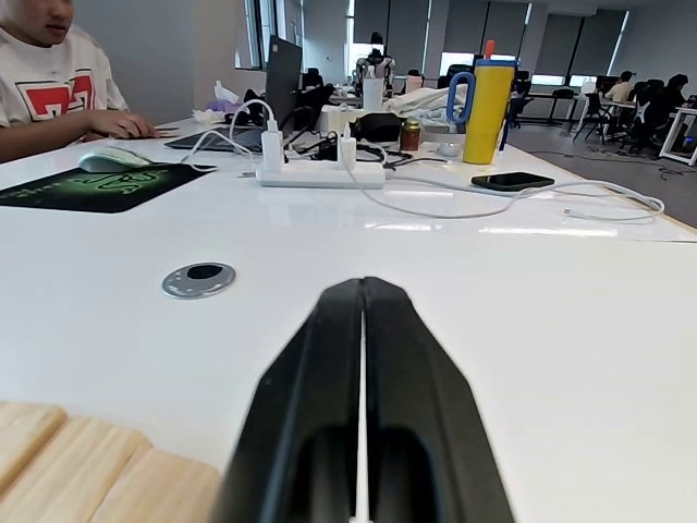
Relative to the camera, pixel x=457, y=181 sits at a depth of 61 centimeters.
Of pixel x=358, y=254 and pixel x=332, y=201, the shallower in depth is pixel x=358, y=254.
The z-distance from the camera to pixel x=184, y=278 is 29 centimeters.
Taking depth into account, pixel x=184, y=278 and pixel x=457, y=181 are 50 centimeters apart.
Of the two, pixel x=463, y=175 and pixel x=216, y=366, the one nearest the camera is pixel x=216, y=366.
